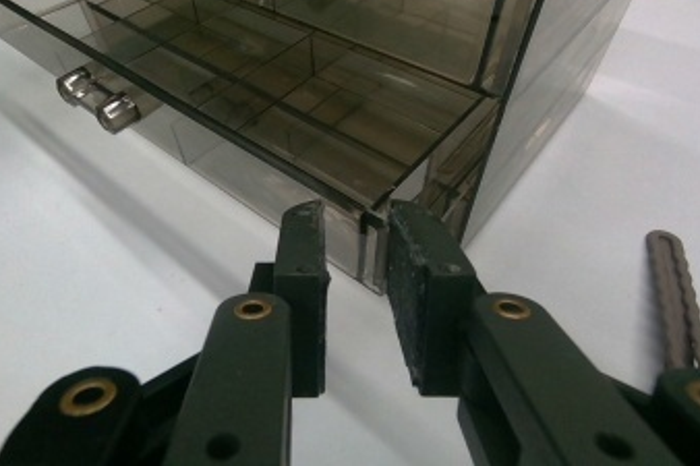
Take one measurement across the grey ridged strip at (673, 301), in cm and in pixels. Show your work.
True span ≈ 1.2 cm
Edges: (656, 304), (695, 298)
Span in the image = √((695 − 656)² + (304 − 298)²) = 39 px
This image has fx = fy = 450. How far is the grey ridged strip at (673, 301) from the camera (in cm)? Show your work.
Distance = focal length × true span / span in the image = 450 × 1.2 / 39 = 13.8 cm
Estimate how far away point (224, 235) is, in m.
0.18
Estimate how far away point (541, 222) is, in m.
0.17
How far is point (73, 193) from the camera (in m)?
0.20
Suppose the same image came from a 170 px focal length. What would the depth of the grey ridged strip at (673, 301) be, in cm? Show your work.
Distance = focal length × true span / span in the image = 170 × 1.2 / 39 = 5.2 cm
